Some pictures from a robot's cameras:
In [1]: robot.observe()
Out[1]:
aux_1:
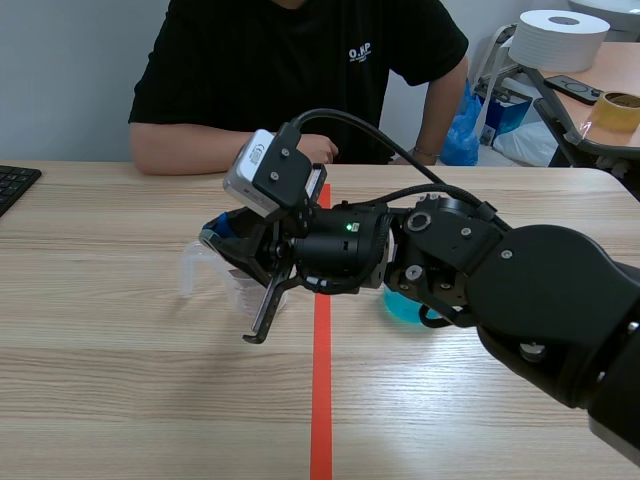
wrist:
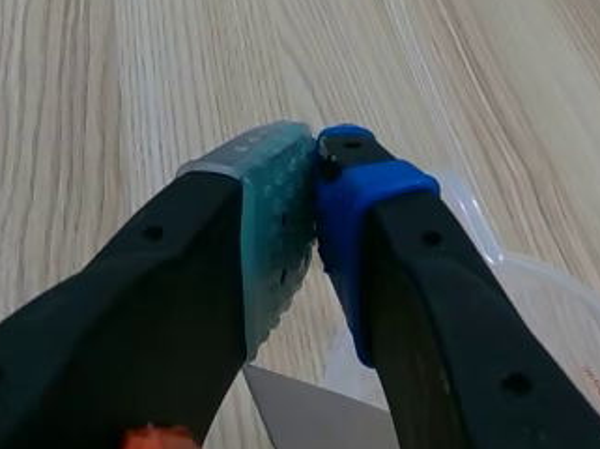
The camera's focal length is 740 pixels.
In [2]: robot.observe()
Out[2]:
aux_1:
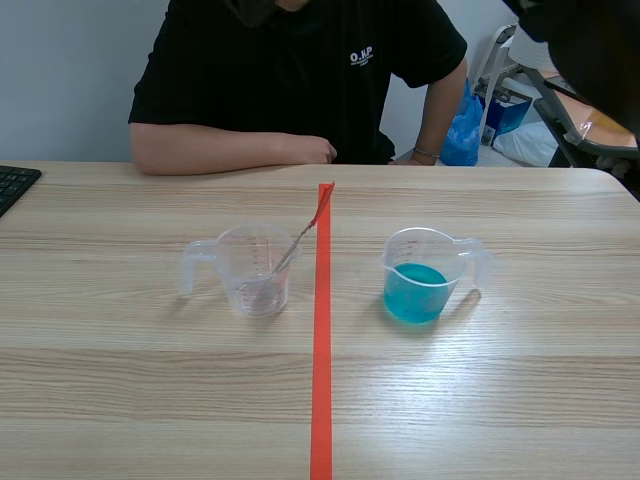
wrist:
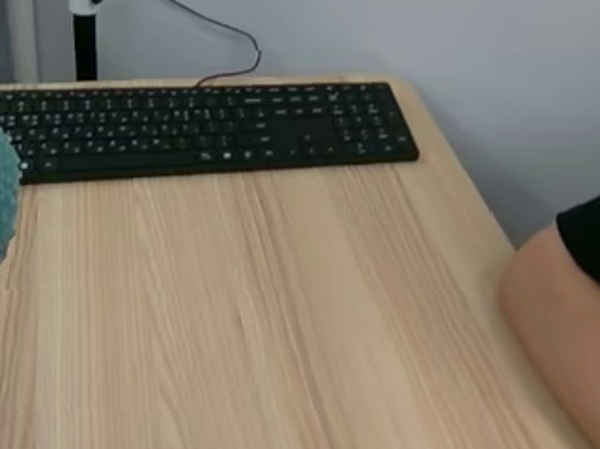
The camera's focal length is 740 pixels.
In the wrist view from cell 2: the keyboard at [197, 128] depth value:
69.3 cm
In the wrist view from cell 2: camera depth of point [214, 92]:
72.8 cm
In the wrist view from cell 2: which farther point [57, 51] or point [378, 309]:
point [57, 51]
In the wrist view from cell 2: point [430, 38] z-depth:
78.2 cm
